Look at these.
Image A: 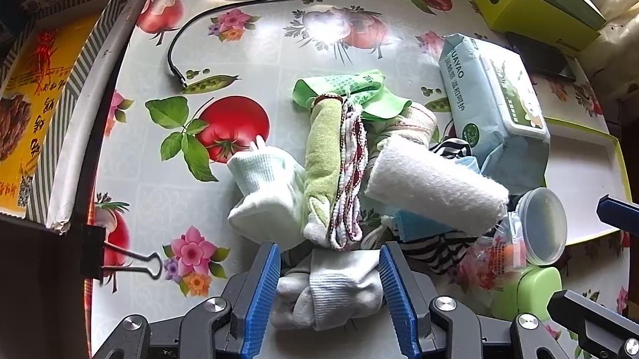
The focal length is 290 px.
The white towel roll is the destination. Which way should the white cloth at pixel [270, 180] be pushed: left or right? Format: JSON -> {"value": "right"}
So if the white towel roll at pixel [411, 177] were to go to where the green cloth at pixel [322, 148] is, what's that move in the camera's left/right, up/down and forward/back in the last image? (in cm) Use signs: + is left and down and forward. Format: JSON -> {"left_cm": 6.1, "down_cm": -2.0, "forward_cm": 0.7}
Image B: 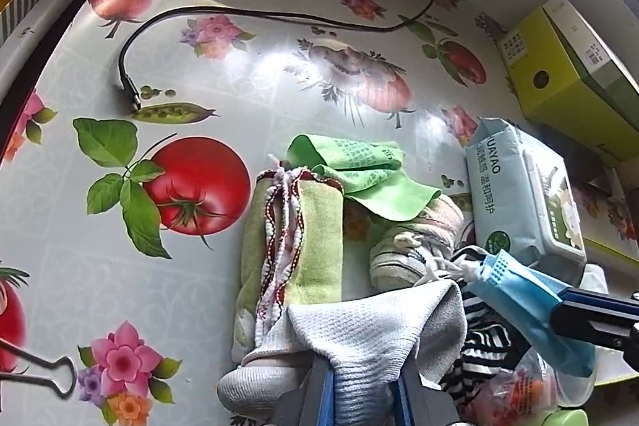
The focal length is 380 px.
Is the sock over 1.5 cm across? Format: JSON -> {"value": true}
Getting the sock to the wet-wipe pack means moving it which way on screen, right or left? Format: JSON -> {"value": "right"}
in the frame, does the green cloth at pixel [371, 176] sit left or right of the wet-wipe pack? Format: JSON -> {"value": "left"}
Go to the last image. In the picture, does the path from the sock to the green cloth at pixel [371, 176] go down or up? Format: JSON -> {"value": "up"}
